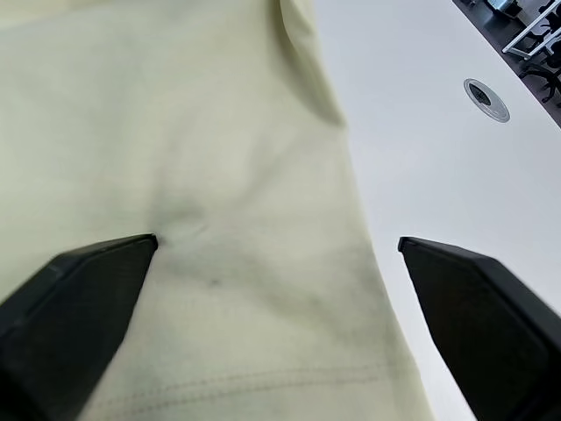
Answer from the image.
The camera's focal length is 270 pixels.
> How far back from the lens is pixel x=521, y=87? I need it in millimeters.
about 334 millimeters
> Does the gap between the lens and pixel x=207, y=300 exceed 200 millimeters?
no
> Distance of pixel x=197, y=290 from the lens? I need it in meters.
about 0.091 meters
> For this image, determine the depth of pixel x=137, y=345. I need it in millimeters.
about 79 millimeters
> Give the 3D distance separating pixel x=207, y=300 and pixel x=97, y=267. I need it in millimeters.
about 34 millimeters
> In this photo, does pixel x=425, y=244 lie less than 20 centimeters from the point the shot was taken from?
yes
